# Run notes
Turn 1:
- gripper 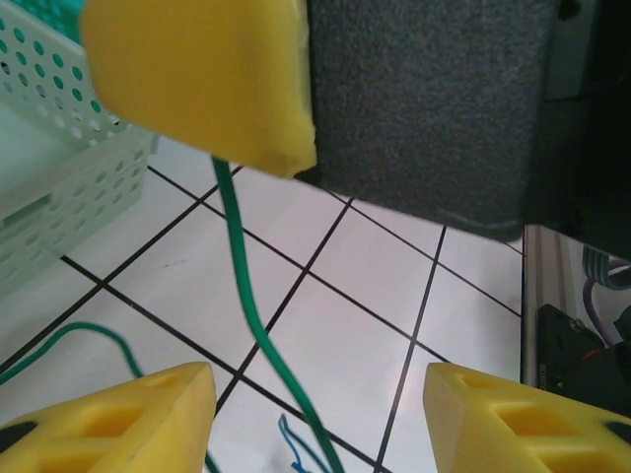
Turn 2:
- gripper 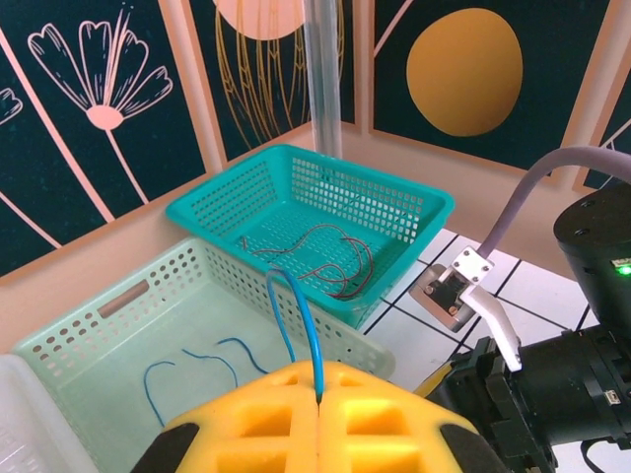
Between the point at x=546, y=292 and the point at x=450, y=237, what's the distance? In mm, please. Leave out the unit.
160
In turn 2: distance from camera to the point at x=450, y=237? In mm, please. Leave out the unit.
631
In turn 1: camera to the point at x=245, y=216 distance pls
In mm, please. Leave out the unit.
317
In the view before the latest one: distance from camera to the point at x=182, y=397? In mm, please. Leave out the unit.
75
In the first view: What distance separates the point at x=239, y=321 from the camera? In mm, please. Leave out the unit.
256
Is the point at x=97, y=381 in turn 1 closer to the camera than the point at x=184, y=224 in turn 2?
Yes.
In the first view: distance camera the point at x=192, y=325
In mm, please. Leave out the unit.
243
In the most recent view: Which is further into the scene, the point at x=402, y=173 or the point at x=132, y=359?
point at x=402, y=173
